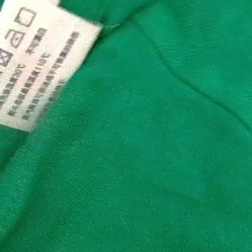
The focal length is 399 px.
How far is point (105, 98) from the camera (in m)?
0.092
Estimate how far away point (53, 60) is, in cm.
8.8
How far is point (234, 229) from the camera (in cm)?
9.9
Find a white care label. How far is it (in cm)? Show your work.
Pixel: (29, 56)
Edge pixels: (4, 124), (59, 0)
Size in the image = sqrt((59 - 4)^2 + (124 - 0)^2) = 136 px
Physical size ≈ 3.1 cm
Depth = focal length * physical size / size in the image = 399 * 3.1 / 136 = 9.1 cm
